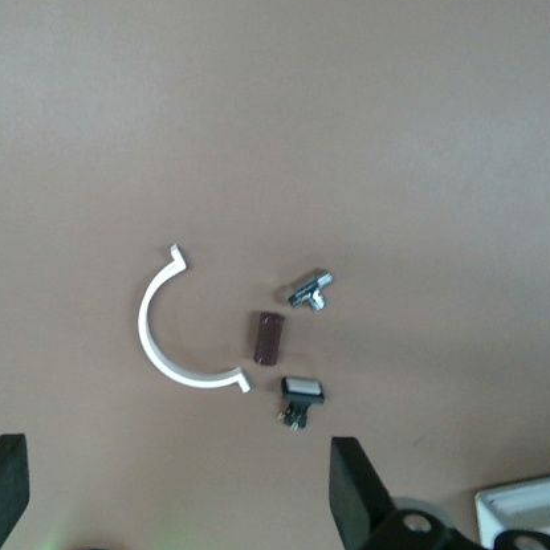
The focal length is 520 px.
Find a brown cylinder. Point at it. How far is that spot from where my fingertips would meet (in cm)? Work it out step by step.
Where the fingertips would meet: at (178, 466), depth ≈ 16.4 cm
Brown cylinder: at (269, 331), depth ≈ 61.3 cm
Forward = object depth - fingertip depth = 61.3 - 16.4 = 44.9 cm
Right of the fingertips ≈ 8.0 cm
Down from the fingertips ≈ 0.9 cm
Total distance = √(forward² + right² + down²) = √(44.9² + 8.0² + 0.9²) = 45.6 cm
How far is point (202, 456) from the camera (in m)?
0.68
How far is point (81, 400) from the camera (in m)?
0.66
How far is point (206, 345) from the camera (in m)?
0.64
